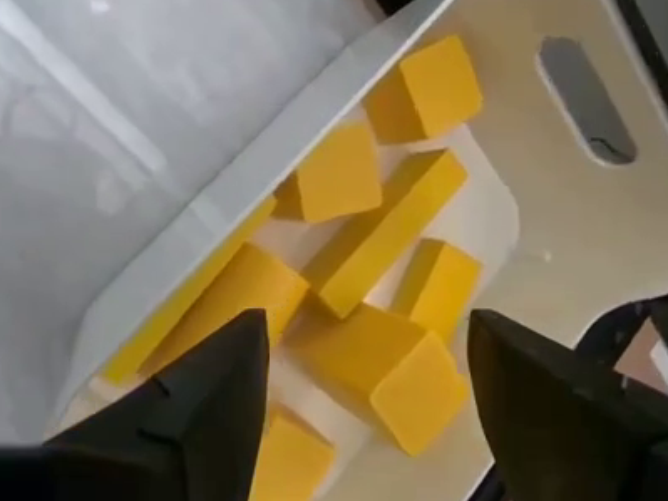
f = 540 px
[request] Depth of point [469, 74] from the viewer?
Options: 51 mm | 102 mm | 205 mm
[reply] 205 mm
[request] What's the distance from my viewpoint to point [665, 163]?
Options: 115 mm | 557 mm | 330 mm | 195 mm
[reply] 195 mm
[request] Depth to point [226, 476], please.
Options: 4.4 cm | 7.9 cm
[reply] 7.9 cm
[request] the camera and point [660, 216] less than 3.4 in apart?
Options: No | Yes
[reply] No
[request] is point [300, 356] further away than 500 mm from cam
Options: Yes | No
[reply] No
